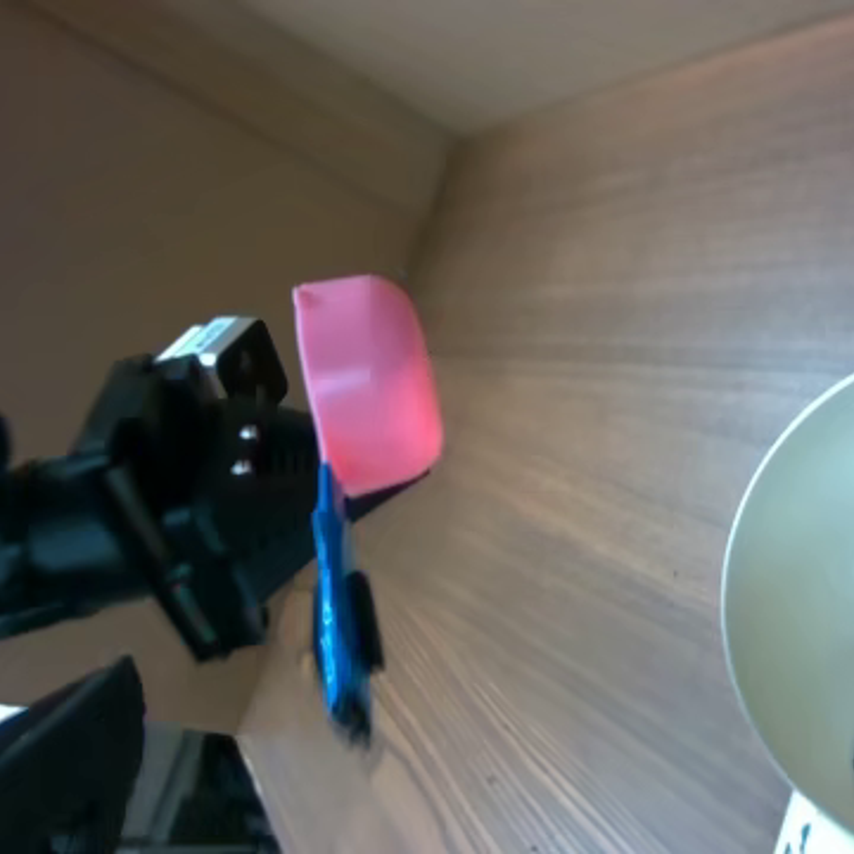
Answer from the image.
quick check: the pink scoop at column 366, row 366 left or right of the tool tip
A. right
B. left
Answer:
B
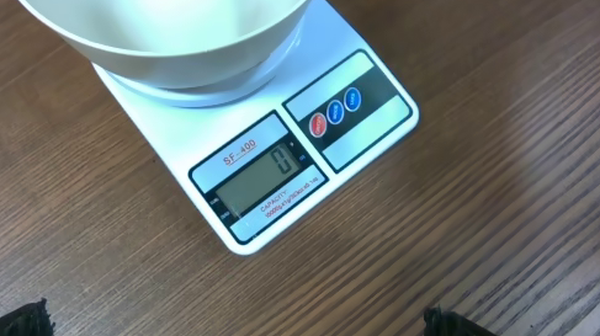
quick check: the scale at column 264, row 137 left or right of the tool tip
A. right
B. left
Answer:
A
